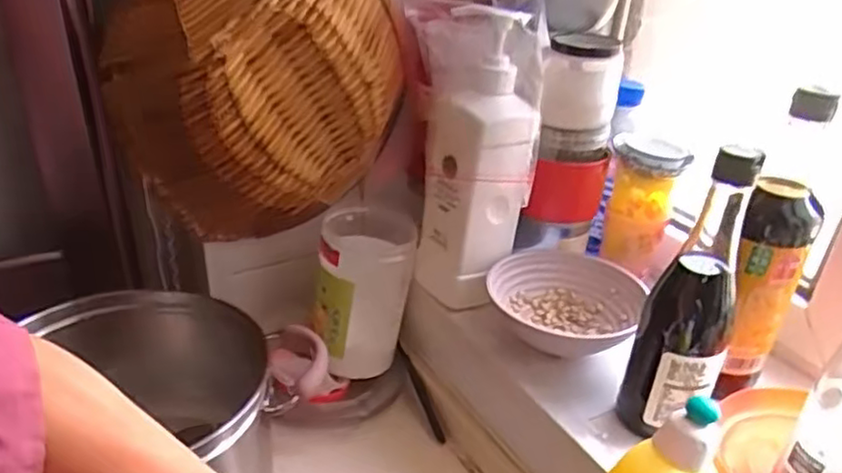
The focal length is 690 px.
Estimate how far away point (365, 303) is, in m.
0.705
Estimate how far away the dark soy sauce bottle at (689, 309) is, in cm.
52.5
